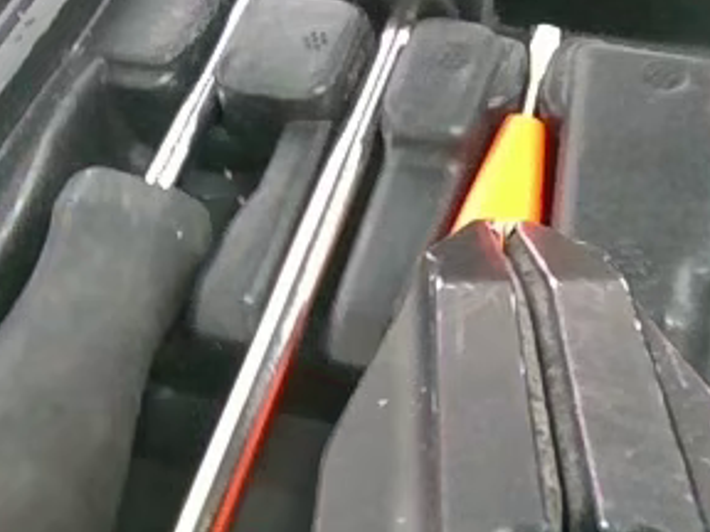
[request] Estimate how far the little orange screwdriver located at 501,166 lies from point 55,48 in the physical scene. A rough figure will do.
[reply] 60 millimeters
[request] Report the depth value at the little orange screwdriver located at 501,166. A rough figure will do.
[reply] 113 millimeters
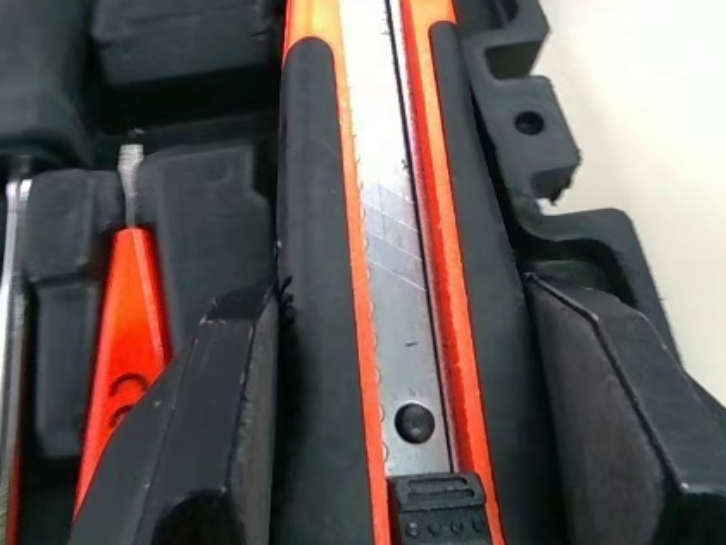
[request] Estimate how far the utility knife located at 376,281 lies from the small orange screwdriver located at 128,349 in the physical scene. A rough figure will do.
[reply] 40 millimeters
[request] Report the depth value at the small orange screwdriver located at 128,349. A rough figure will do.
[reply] 104 millimeters
